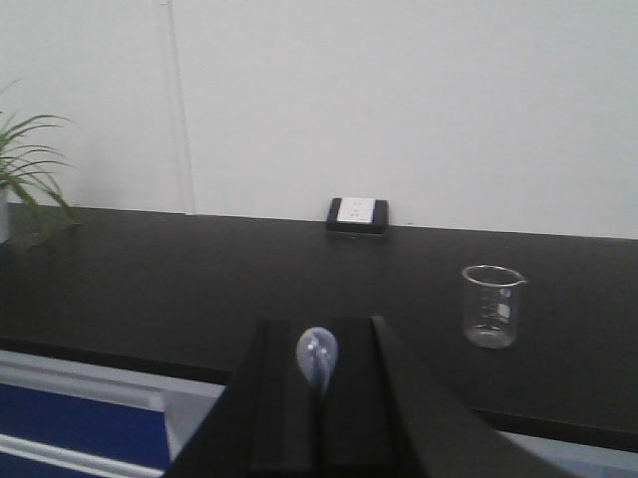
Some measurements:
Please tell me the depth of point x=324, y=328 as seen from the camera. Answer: about 0.107 m
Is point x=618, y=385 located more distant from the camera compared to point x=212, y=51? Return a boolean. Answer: false
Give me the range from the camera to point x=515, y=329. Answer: about 0.647 m
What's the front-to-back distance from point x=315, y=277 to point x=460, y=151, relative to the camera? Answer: about 0.236 m
